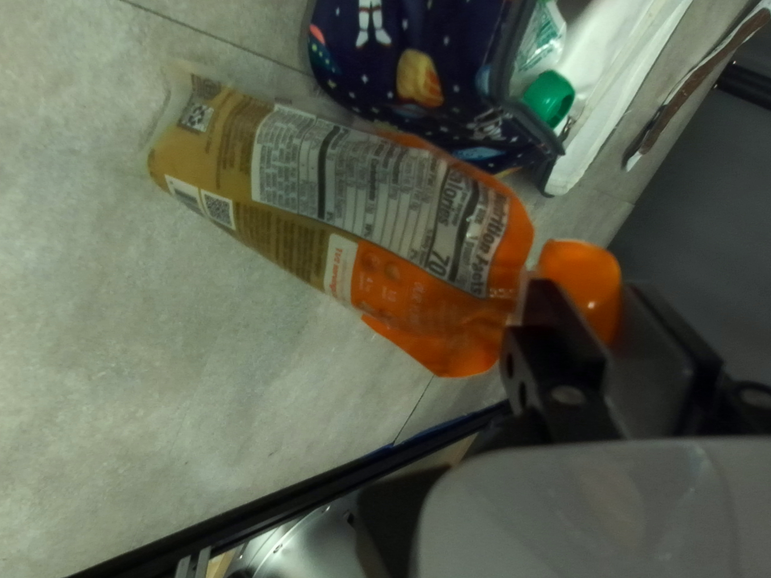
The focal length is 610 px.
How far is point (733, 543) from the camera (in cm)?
6.8
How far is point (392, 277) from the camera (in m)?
0.174
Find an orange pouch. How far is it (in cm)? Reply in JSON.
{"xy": [399, 229], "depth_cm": 16.9}
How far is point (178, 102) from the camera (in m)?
0.228
